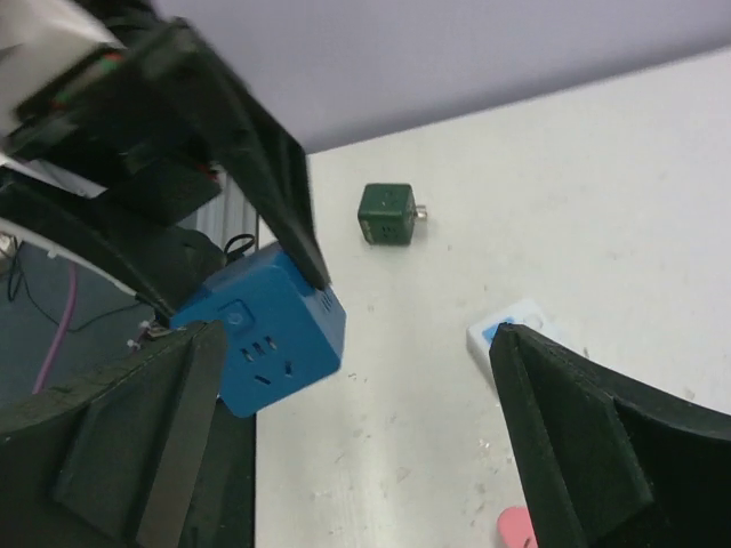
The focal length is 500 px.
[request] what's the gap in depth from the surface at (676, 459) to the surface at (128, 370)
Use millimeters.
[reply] About 37 millimetres
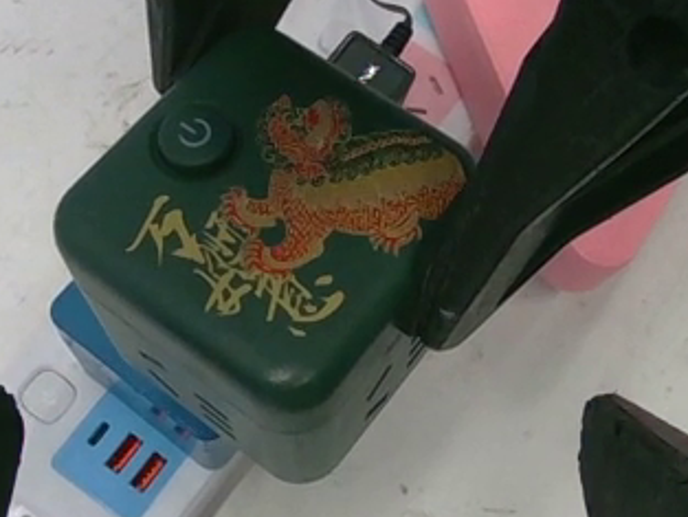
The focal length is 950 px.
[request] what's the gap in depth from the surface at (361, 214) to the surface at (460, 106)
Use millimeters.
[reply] About 204 millimetres
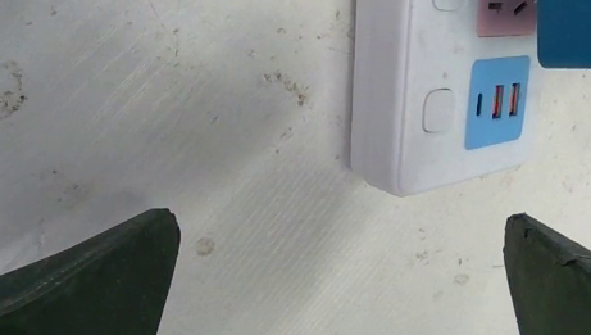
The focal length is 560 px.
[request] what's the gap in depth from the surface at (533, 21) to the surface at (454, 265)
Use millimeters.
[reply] About 69 millimetres
